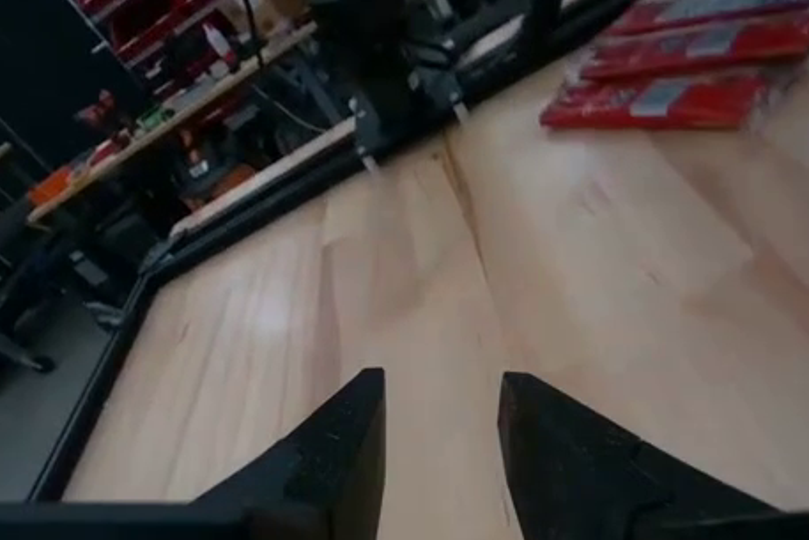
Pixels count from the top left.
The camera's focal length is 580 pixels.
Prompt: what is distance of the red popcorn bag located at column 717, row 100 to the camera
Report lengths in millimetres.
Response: 347 mm

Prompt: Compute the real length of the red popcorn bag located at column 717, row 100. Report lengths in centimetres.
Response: 16.1 cm

